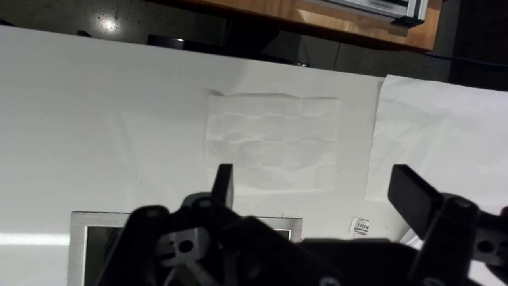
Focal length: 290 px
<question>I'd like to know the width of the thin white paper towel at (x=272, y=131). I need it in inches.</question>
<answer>6.9</answer>
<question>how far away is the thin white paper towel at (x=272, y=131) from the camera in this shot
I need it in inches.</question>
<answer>15.0</answer>
